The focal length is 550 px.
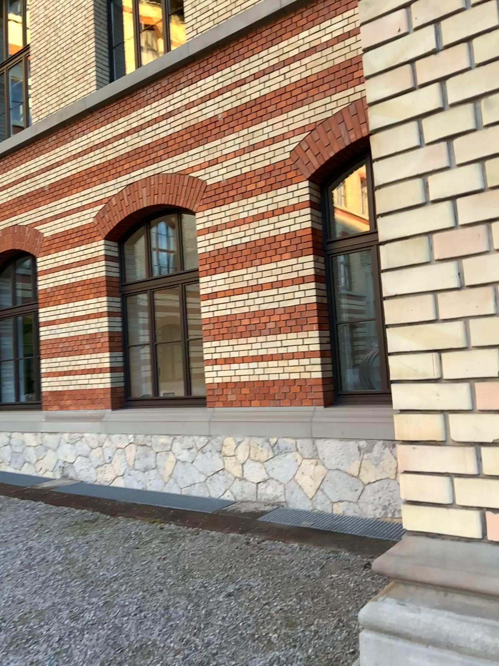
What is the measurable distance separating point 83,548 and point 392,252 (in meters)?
4.26

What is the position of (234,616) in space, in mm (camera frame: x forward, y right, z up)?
(3301, -87, -1742)

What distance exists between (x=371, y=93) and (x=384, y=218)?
325mm

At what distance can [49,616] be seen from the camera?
343 centimetres

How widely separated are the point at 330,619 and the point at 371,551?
1.05 m

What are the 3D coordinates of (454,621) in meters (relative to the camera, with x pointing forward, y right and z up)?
(1.16, 0.43, -0.62)

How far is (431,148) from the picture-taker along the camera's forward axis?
4.22ft

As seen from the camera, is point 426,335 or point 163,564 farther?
point 163,564

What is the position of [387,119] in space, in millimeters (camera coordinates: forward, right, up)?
(1358, 343, 508)

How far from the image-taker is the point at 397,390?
131 cm

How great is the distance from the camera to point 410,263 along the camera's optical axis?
132cm

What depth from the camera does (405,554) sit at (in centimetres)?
128

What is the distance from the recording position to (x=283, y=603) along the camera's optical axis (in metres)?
3.43

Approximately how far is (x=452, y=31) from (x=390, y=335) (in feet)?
2.34

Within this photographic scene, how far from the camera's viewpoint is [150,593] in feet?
12.1

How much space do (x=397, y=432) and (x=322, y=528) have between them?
342 centimetres

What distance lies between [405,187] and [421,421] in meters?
0.56

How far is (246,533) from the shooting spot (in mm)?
4727

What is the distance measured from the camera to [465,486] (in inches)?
48.4
